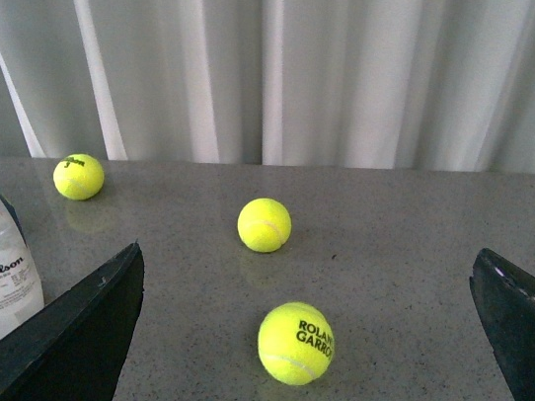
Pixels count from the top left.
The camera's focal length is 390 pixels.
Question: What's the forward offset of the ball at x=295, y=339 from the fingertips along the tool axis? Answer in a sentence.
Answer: Depth-wise, along the approach, the ball at x=295, y=339 lies in front of the fingers by 13.4 cm.

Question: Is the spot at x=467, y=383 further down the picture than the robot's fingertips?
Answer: Yes.

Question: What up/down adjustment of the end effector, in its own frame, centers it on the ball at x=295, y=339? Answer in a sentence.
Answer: In the tool frame, the vertical correction needed to align with the ball at x=295, y=339 is 21.5 cm down.

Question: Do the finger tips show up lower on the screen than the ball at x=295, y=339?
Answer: No.

